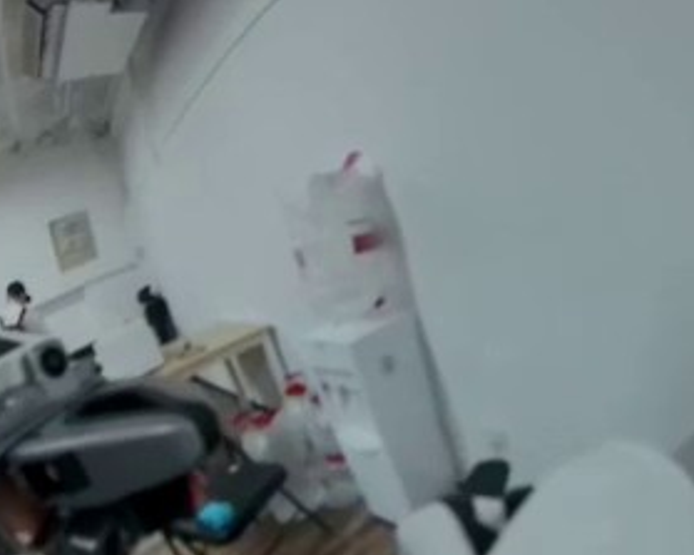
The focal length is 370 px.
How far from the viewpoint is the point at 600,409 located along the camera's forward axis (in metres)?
0.794

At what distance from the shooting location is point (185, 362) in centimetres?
204.6

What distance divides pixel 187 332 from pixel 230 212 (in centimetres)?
199.4

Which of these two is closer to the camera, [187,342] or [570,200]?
[570,200]

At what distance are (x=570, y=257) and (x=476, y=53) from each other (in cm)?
57.3

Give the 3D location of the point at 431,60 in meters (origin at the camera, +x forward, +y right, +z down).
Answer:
(1.019, 0.180, -0.598)

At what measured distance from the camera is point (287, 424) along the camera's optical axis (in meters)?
1.671

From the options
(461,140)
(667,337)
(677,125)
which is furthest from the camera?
(461,140)

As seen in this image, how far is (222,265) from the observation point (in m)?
2.571

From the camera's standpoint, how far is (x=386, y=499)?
1287 millimetres

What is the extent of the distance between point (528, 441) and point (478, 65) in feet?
3.630

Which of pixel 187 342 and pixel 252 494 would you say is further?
pixel 187 342

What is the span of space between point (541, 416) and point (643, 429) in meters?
0.326

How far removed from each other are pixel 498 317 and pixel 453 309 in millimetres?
167

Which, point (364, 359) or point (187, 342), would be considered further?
point (187, 342)

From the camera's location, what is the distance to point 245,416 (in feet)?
5.658

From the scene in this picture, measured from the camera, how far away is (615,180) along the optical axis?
680 millimetres

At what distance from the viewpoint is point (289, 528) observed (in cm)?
154.6

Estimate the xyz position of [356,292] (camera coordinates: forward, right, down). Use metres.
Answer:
(1.241, 0.030, 0.046)

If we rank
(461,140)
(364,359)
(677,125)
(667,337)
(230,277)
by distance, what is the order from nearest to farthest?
(677,125) < (667,337) < (461,140) < (364,359) < (230,277)

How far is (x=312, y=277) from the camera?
4.112ft

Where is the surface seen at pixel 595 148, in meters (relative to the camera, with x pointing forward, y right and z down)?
(0.705, 0.498, -0.318)

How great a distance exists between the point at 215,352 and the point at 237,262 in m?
0.534
